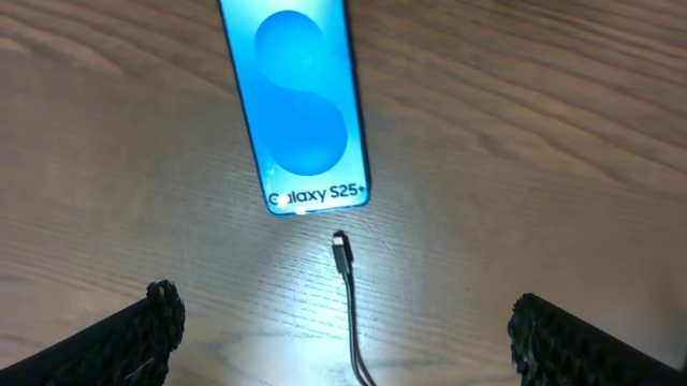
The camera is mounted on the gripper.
Operator: Work out how far the gripper fingertips are from the phone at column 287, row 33.
Robot: 17.4 cm
